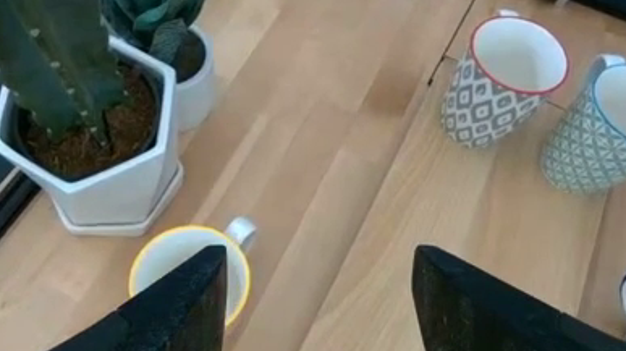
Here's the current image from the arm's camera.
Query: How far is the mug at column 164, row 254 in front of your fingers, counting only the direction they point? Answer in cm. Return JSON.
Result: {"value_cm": 25.4}
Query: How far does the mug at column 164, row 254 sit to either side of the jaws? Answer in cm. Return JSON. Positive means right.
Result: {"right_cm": -9.1}
